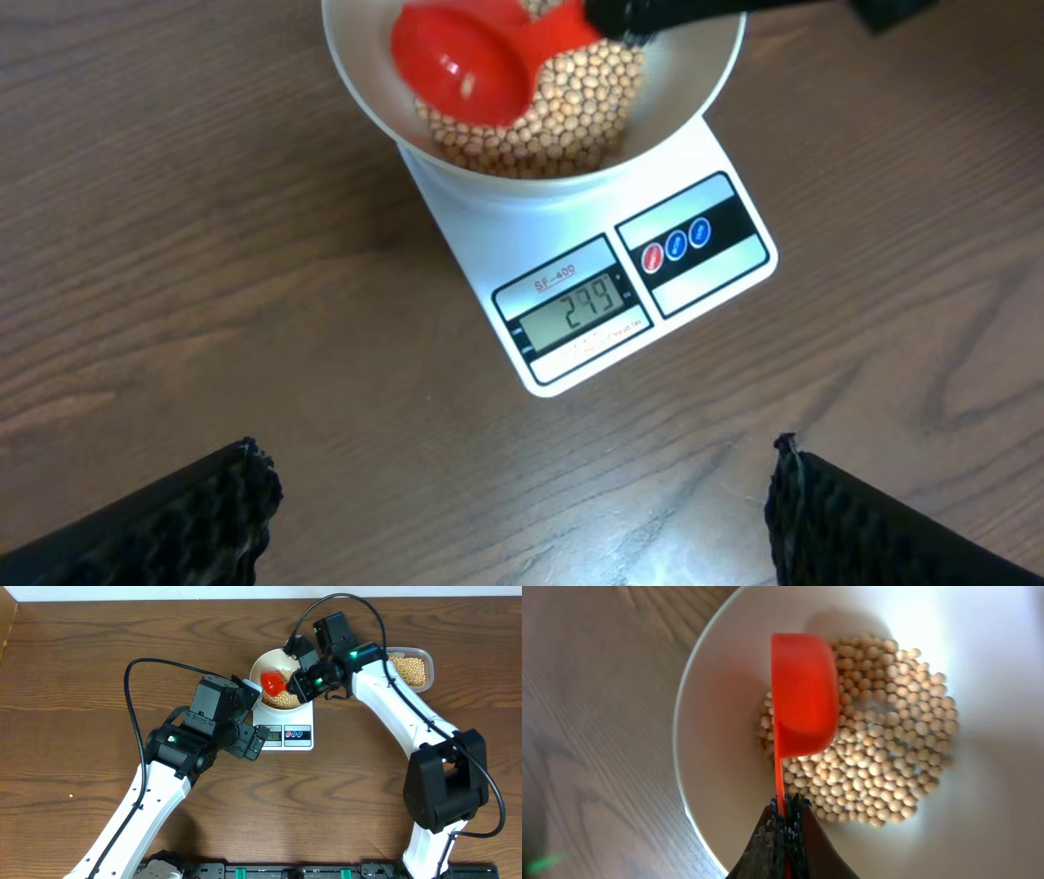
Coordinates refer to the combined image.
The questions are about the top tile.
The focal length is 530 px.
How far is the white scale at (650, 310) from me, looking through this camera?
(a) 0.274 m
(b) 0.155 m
a
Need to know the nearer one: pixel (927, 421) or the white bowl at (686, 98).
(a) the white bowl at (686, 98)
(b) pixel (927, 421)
a
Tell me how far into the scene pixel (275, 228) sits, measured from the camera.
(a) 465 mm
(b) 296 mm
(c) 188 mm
b
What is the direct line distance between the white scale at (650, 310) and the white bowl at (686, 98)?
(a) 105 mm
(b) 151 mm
a
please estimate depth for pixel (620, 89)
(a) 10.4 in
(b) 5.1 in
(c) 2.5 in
a
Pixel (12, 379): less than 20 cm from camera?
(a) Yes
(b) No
b
